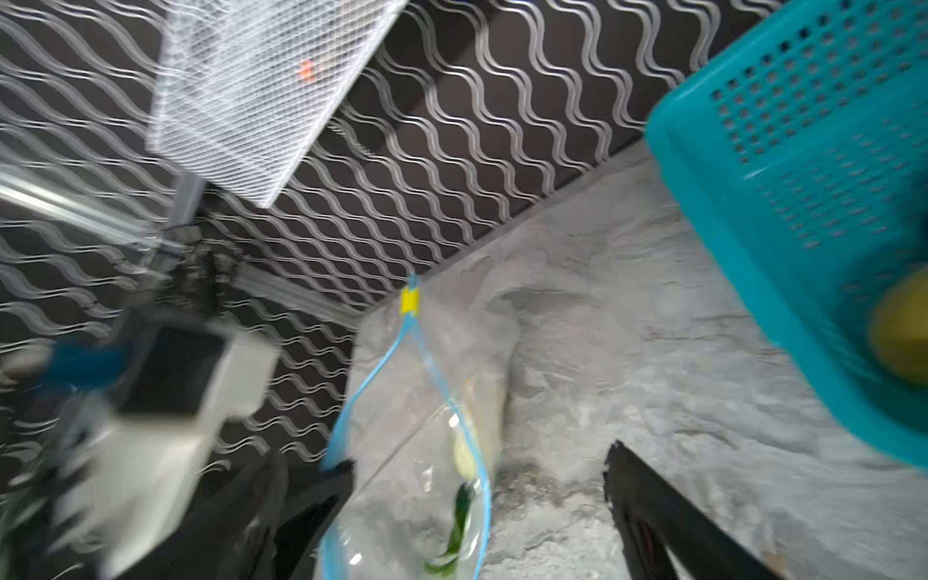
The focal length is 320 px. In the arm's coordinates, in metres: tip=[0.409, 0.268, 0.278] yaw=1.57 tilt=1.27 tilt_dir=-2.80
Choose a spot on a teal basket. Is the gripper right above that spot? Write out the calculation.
Teal basket: at (788, 139)
Spot straight below the gripper: (705, 511)
Offset right in the picture ≈ 0.166 m
Offset up in the picture ≈ 0.232 m
Picture right, in the arm's axes = (cos(yaw), sin(yaw)) = (cos(1.57), sin(1.57)) = (0.001, 1.000)
Picture up, in the arm's axes = (-sin(yaw), cos(yaw)) = (-1.000, 0.001)
Move = offset right * picture right + offset up * picture up = 0.166 * (0.001, 1.000) + 0.232 * (-1.000, 0.001) = (-0.232, 0.166) m
New position = tip + move = (0.409, 0.268) + (-0.232, 0.166) = (0.177, 0.434) m
Length of the move = sqrt((-0.232)^2 + 0.166^2) = 0.285 m
Lined up (within 0.02 m)? 0.285 >= 0.02, so no
